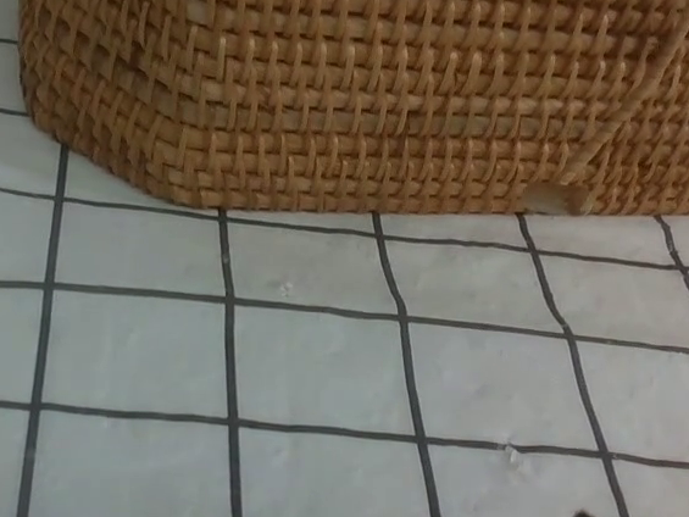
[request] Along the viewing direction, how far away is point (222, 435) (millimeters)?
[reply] about 269 mm
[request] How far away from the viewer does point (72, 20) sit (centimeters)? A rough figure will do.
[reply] about 32 cm
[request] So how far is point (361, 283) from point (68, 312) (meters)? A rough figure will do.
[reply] about 0.09 m
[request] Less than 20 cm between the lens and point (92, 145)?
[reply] no
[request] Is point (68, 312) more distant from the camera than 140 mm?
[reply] yes
